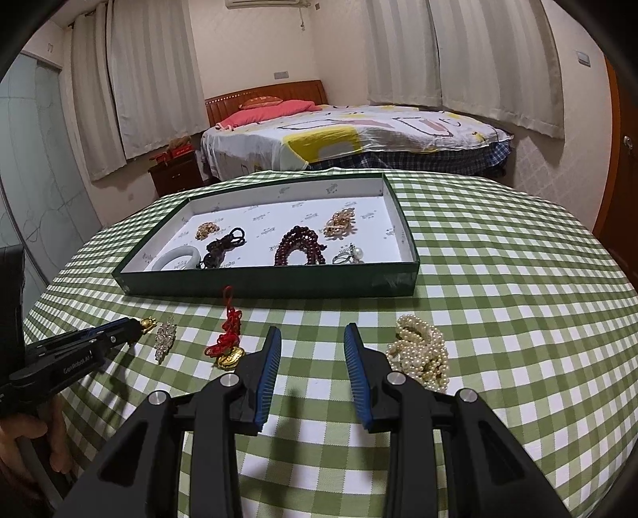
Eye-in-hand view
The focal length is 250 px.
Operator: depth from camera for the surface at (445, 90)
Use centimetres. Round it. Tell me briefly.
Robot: Close to 114 cm.
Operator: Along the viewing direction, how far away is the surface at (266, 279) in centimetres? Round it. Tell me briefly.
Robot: It's 19 cm away.
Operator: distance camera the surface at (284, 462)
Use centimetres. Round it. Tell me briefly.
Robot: 11 cm.
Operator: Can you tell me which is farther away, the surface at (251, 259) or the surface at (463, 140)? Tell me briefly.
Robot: I'd go with the surface at (463, 140).
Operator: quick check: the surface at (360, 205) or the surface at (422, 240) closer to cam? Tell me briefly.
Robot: the surface at (422, 240)
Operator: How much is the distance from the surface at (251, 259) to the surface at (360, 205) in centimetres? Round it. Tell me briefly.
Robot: Roughly 17 cm in a straight line.
